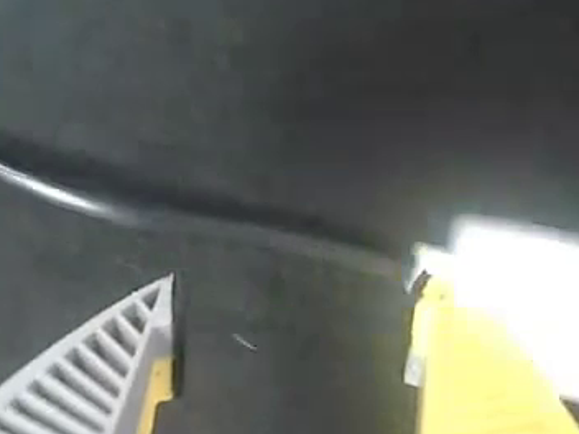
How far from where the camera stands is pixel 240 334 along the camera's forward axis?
172mm

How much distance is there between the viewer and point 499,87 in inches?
6.28

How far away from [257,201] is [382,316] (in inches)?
1.56

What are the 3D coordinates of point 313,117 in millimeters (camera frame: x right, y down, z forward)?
(5, -21, 159)

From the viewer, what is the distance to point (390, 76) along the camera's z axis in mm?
157

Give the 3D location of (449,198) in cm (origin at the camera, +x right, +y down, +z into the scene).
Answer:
(3.5, -0.4, 16.6)

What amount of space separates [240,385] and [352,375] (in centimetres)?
2.6

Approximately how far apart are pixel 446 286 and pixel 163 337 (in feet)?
0.144

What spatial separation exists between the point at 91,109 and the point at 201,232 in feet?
0.117

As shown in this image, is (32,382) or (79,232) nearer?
(32,382)

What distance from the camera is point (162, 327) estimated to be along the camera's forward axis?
0.353 ft

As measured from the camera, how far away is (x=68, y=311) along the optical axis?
16.7 centimetres

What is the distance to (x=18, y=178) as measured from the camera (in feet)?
0.518

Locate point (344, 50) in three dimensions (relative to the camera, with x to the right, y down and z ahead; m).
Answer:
(0.011, -0.035, 0.155)

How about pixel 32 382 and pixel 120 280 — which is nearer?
pixel 32 382

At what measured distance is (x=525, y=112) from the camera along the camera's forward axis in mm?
162

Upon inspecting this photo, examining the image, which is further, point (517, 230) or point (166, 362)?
point (517, 230)

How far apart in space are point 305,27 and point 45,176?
0.209 feet

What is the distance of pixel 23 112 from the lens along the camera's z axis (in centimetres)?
15.4

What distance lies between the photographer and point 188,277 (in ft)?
0.548
